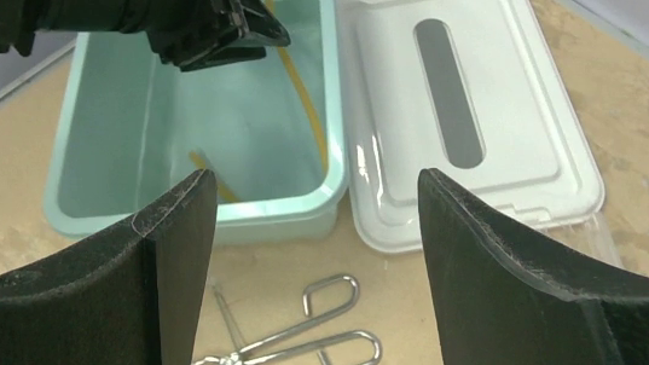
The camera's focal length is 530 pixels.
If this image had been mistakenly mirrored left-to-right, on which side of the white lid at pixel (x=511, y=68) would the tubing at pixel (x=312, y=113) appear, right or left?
right
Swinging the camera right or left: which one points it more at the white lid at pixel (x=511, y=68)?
right
